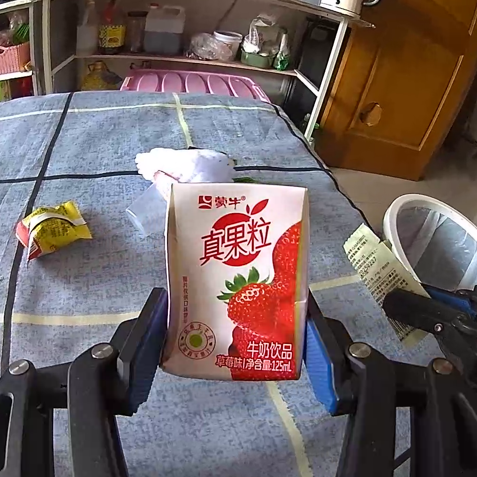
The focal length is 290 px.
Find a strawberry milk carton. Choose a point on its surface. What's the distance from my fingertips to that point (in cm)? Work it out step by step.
Where the fingertips would meet: pixel (231, 293), depth ≈ 13.1 cm
Strawberry milk carton: pixel (236, 240), depth ≈ 9.8 cm
Forward = object depth − fingertip depth = 9.8 − 13.1 = -3.3 cm
Right of the fingertips ≈ 0.2 cm
Down from the fingertips ≈ -2.7 cm
Distance = √(forward² + right² + down²) = √((-3.3)² + 0.2² + (-2.7)²) = 4.3 cm
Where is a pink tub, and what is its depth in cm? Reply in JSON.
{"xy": [144, 80], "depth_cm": 97.9}
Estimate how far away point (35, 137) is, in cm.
29.7
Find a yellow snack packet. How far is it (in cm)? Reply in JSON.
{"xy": [48, 229], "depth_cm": 18.3}
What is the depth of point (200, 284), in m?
0.10
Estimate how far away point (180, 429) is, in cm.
12.9
